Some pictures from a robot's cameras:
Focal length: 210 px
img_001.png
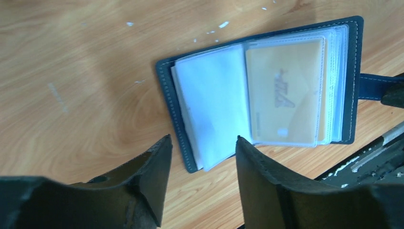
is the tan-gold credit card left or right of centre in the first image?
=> Right.
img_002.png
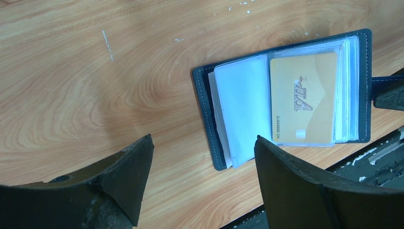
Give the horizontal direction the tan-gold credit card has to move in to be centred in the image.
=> Left.
